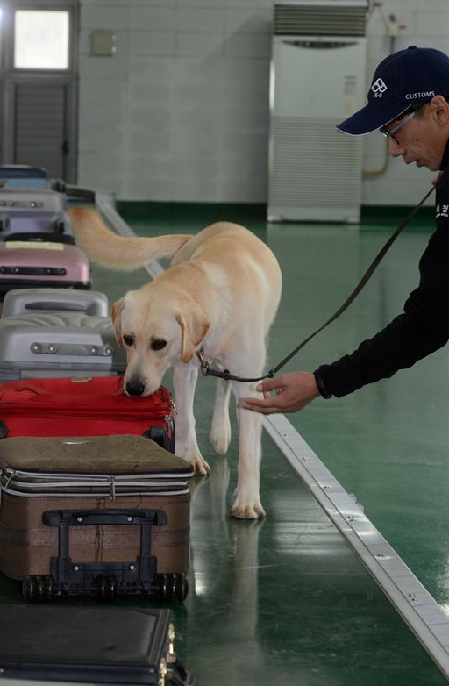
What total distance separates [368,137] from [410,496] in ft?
44.0

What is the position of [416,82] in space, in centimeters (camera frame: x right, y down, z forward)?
(37, -50, 232)

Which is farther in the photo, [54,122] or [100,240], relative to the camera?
[54,122]

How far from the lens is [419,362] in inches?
277

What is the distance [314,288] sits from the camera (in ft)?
33.1

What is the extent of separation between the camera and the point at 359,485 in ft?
14.9

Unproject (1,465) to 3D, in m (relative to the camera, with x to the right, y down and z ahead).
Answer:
(-0.60, 0.33, 3.23)

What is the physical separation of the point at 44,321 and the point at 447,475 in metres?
1.71

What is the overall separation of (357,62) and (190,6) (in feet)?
8.23

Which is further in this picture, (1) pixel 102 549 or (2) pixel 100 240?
(2) pixel 100 240

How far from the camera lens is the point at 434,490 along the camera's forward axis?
4510 millimetres

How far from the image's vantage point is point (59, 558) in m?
3.11

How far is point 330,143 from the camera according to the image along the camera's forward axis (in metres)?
17.0

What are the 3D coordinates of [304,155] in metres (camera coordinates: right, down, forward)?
(1.12, -2.62, 16.93)

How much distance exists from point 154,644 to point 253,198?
15387 millimetres

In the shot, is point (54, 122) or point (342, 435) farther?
point (54, 122)

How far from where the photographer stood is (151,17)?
17149 mm

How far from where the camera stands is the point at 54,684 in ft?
5.66

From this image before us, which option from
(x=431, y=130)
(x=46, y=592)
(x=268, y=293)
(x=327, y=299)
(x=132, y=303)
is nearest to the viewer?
(x=431, y=130)

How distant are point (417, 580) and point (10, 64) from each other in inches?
596

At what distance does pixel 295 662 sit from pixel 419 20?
51.0 ft

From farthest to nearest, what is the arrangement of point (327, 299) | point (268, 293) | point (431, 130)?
point (327, 299), point (268, 293), point (431, 130)

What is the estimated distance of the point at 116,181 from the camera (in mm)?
17476
